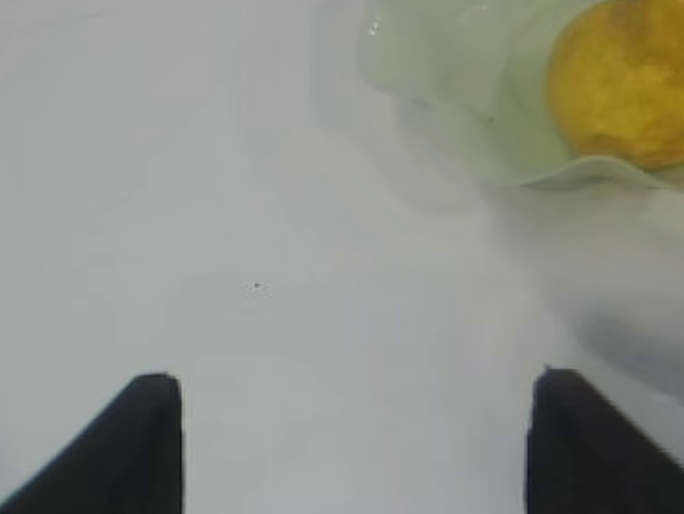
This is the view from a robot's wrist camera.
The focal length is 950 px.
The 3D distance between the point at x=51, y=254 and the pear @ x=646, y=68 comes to 10 inches.
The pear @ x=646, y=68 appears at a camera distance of 14 inches.
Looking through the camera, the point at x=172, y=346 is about 15 inches away.
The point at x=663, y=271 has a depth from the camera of 14 inches.
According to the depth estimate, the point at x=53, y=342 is 15 inches from the camera.
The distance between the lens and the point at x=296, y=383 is 14 inches.
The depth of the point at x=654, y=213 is 15 inches.
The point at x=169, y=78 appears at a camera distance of 18 inches.
